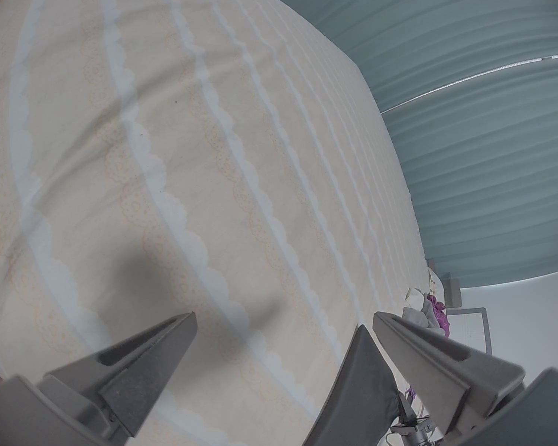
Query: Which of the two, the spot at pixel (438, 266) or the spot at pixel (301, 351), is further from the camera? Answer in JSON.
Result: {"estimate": "spot at pixel (438, 266)"}
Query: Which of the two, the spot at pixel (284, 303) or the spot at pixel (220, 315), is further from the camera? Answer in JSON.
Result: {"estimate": "spot at pixel (284, 303)"}
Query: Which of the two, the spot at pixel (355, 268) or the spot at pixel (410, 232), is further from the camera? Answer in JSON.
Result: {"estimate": "spot at pixel (410, 232)"}
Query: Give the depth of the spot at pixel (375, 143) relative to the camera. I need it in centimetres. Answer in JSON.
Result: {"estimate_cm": 58.7}
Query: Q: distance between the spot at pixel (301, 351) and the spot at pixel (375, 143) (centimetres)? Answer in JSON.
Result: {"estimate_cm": 65.6}
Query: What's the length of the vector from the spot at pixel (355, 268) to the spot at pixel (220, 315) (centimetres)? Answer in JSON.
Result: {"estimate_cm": 22.2}
